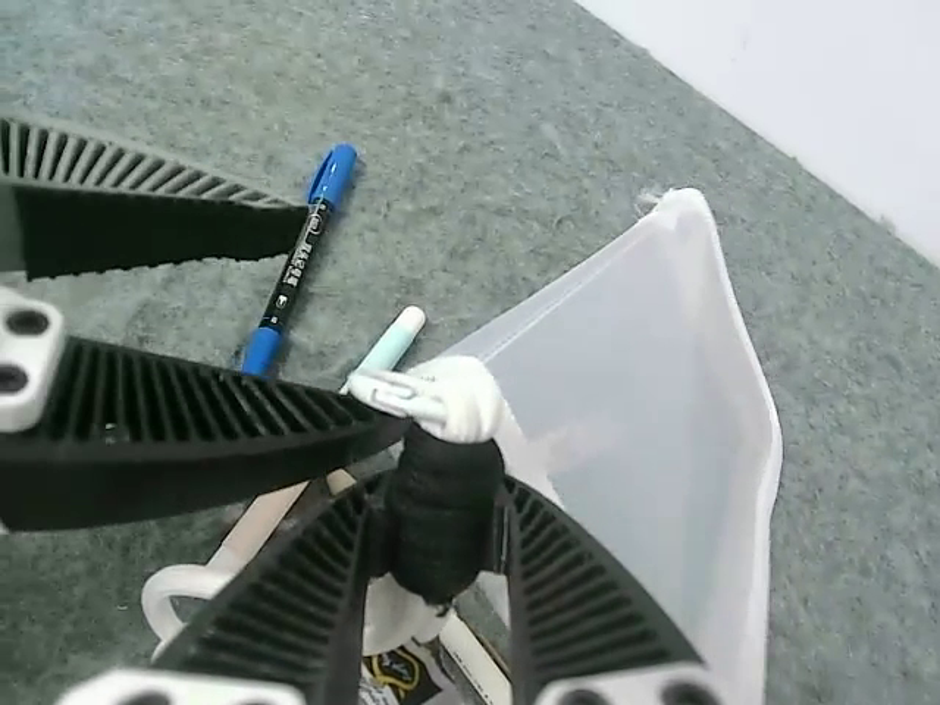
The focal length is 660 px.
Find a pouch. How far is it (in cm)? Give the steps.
Pixel: (648, 397)
Edge pixels: (572, 270), (766, 631)
Apparent size = √((766 - 572)² + (631 - 270)²) = 410 px
Actual size ≈ 17.7 cm
Depth = focal length × actual size / apparent size = 660 × 17.7 / 410 = 28.5 cm
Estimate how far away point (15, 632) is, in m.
0.215
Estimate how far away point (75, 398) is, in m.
0.109
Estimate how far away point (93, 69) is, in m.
0.319
